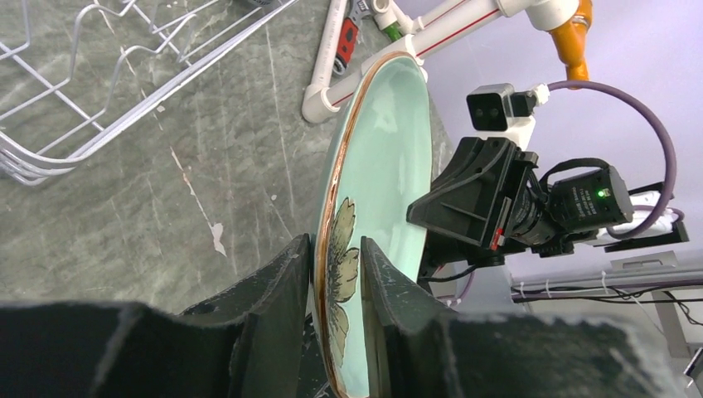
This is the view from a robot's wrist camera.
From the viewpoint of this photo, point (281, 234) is 400 millimeters away.
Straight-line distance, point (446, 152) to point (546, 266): 342 millimeters.
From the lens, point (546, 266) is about 794 millimeters away.
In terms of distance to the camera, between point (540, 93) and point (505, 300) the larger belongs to point (505, 300).
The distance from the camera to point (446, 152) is 769 millimeters.
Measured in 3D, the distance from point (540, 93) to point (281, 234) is 298 millimeters.
